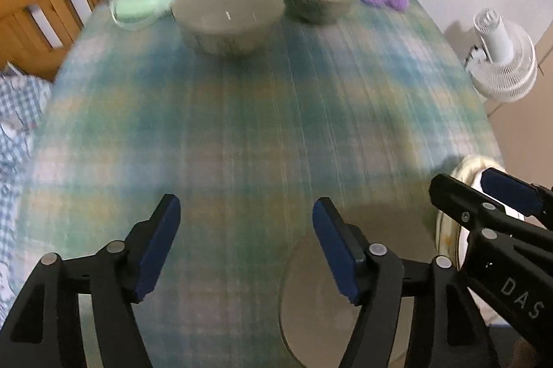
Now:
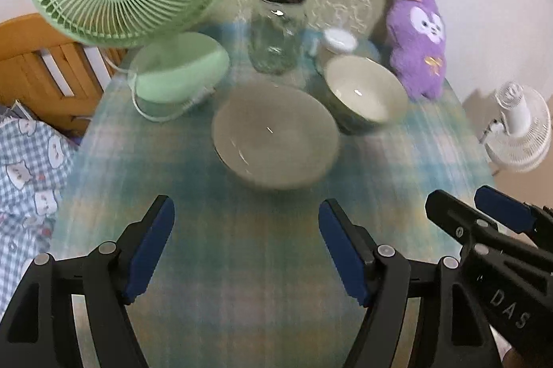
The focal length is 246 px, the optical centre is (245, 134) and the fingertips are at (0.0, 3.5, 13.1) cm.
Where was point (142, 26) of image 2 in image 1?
out of view
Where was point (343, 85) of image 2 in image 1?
out of view
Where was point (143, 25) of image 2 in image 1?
out of view
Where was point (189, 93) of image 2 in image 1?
[161, 4]
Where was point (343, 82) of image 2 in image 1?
out of view
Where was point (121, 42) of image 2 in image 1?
out of view
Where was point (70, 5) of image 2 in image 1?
out of view
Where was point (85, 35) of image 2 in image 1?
out of view
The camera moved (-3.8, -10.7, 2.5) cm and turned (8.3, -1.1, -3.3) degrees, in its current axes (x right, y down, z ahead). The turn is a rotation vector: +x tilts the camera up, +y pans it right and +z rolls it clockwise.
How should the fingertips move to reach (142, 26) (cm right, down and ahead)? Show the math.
Match in image 1: out of view, so can't triangulate
Depth by eye ≈ 21.2 cm
Right of the camera ≈ -10.2 cm
Down from the camera ≈ -10.8 cm
Offset = (right, down, depth) - fingertips = (-10.2, -10.8, 21.2) - (0.0, 3.5, 13.1) = (-10.2, -14.3, 8.1) cm
If I closed now, would that point be between the fingertips? no
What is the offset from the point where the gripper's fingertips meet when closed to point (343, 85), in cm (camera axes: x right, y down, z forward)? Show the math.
Match in image 1: out of view, so can't triangulate
Depth by eye ≈ 32.1 cm
Right of the camera ≈ 13.8 cm
Down from the camera ≈ -7.0 cm
Offset = (right, down, depth) - fingertips = (13.8, -7.0, 32.1) - (0.0, 3.5, 13.1) = (13.8, -10.5, 19.0) cm
If I closed now, would that point be between the fingertips? no
